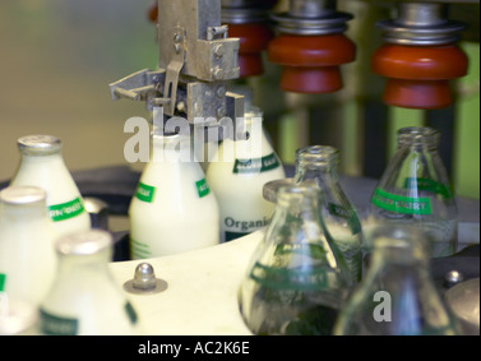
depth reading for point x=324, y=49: 1.30m.
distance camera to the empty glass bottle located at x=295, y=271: 0.89m.
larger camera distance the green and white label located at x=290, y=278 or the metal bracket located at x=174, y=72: The metal bracket.
